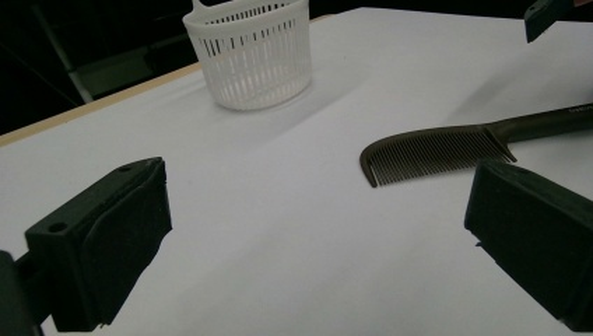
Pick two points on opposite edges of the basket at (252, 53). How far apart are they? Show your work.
True size ≈ 12.1 cm
Opposite edges: (196, 55), (309, 55)
Size in pixels = 309 - 196 = 113 px
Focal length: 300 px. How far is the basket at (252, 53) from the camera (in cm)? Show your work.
Depth = focal length × true size / size in pixels = 300 × 12.1 / 113 = 32.1 cm
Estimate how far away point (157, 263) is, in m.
0.190
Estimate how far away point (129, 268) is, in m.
0.072
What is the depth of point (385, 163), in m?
0.239
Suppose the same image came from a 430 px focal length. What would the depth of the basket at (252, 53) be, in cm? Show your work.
Depth = focal length × true size / size in pixels = 430 × 12.1 / 113 = 46.0 cm
